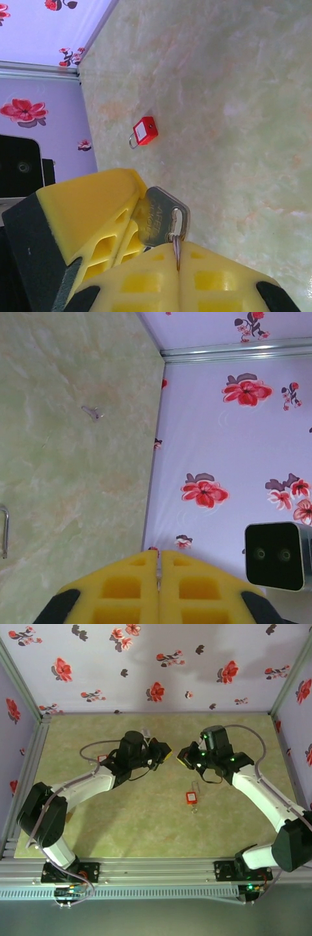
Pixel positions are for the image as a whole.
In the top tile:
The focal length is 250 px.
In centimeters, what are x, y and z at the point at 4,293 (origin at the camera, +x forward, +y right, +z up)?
(11.3, -6.6, -6.0)

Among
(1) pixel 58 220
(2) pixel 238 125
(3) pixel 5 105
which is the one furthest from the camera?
(3) pixel 5 105

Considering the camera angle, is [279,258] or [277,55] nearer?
[277,55]

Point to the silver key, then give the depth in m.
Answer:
[163, 217], 0.104 m

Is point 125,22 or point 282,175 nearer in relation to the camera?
point 282,175

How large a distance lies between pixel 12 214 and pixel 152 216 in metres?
0.062

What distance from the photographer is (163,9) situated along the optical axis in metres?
0.411

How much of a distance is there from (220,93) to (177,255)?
29.0cm

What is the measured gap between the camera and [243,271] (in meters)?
0.068

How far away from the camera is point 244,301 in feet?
0.186

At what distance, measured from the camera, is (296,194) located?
0.263 meters

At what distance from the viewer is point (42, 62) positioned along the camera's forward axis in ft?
2.472

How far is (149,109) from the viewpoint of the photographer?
0.474 meters

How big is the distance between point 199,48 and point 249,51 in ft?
0.279

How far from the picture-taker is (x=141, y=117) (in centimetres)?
49.9

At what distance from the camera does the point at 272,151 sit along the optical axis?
0.920 ft

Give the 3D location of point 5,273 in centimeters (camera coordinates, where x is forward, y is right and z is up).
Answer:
(11.9, -6.9, -5.4)
